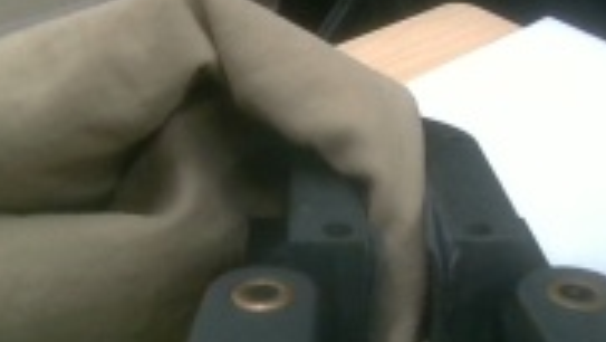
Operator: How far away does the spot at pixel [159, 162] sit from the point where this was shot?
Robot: Maybe 10.5 cm.
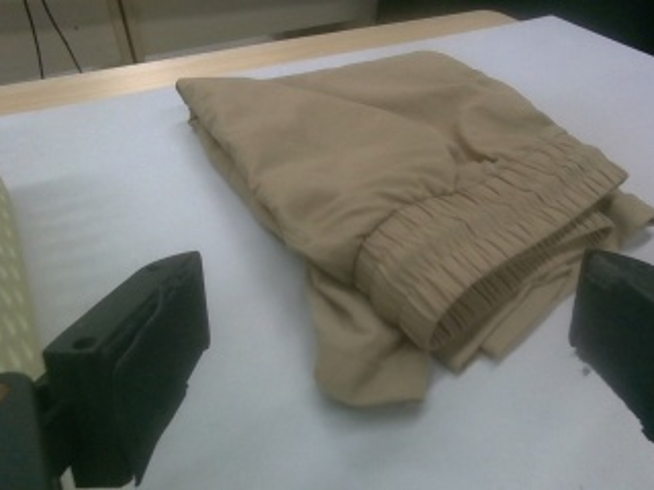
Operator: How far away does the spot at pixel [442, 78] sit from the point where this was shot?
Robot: Maybe 34.2 cm.
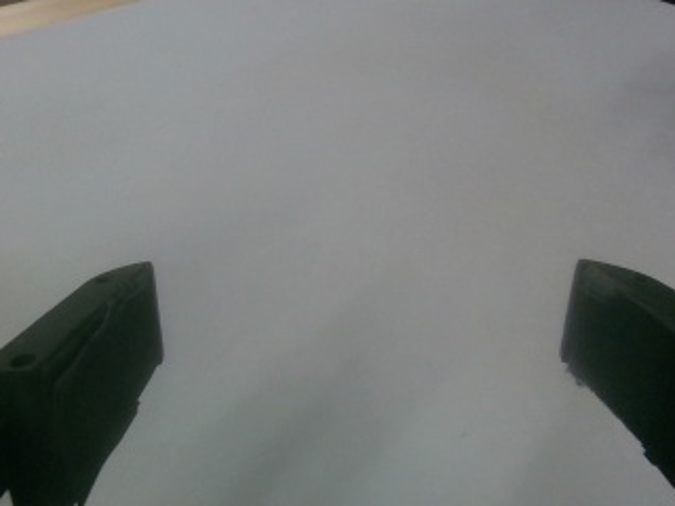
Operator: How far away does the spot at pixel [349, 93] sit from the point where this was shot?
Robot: Maybe 30.5 cm.
